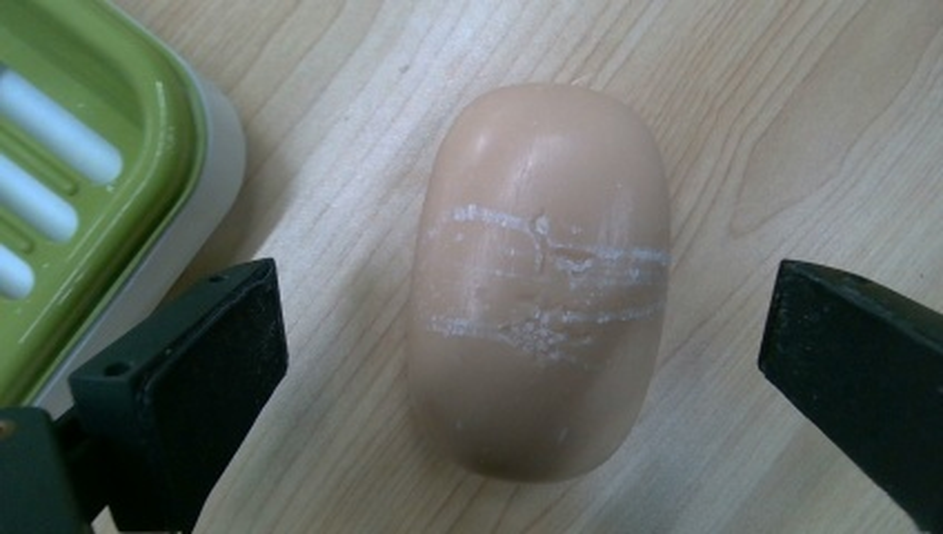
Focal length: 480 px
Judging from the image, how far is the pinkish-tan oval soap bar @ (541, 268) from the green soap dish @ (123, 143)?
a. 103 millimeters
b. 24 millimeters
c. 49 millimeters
a

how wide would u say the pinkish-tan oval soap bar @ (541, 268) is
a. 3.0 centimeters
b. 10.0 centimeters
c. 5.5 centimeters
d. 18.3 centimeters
c

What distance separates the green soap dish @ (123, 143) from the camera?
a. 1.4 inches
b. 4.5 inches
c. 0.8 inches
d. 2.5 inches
b

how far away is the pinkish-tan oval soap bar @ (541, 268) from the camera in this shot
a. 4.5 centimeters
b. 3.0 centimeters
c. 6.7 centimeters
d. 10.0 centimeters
d

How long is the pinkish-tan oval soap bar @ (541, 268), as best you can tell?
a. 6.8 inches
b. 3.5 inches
b

